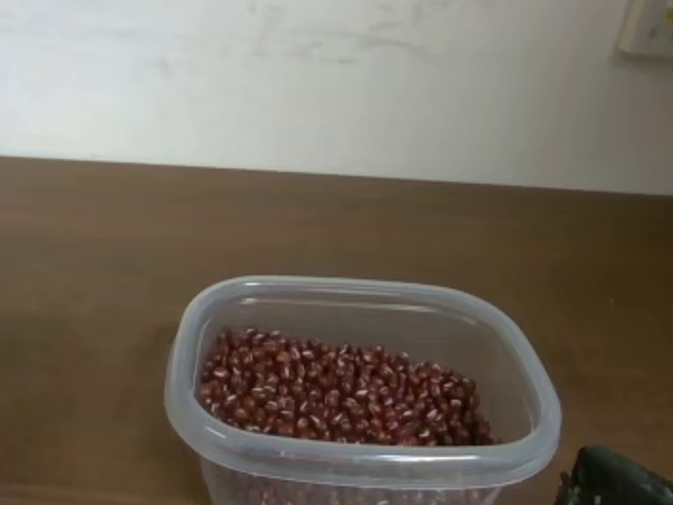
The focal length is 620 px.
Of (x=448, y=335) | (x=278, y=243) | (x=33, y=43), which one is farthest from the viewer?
(x=33, y=43)

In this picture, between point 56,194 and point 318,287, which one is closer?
point 318,287

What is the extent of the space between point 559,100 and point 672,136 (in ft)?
0.422

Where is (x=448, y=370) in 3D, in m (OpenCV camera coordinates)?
(0.057, 0.061, 0.330)

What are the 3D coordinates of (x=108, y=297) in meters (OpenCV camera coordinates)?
(-0.156, 0.031, 0.411)

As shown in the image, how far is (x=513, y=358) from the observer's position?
0.293 m

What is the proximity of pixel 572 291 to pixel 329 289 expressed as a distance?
251 millimetres

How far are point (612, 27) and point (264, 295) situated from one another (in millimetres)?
461

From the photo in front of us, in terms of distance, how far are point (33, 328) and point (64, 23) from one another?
30.5cm

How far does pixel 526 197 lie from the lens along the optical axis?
2.092ft

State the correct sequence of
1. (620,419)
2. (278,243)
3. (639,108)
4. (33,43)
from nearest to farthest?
(620,419), (278,243), (33,43), (639,108)

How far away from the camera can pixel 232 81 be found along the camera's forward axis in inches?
22.69

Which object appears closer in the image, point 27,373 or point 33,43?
point 27,373

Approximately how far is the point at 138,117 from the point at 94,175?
2.75 inches

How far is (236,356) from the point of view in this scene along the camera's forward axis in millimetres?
295

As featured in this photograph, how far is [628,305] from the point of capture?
19.09 inches

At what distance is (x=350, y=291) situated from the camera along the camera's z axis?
12.55 inches

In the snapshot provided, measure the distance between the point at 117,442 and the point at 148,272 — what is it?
0.531 feet

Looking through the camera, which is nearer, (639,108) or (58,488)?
(58,488)

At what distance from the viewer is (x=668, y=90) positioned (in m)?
0.629

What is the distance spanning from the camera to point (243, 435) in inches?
8.87

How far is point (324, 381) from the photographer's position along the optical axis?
0.975 ft

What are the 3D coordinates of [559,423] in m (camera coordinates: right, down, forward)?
(0.087, 0.068, 0.256)
